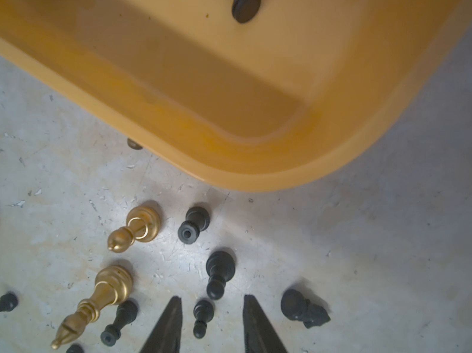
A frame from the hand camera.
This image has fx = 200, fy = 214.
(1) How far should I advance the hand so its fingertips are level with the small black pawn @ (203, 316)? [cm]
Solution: 2.7 centimetres
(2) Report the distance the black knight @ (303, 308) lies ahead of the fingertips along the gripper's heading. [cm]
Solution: 2.0 centimetres
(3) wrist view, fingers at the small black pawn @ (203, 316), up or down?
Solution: Down
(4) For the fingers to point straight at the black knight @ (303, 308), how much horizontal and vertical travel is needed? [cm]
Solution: Right by 5.7 centimetres; down by 3.7 centimetres
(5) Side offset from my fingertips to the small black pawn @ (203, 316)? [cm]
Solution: Left by 0.8 centimetres
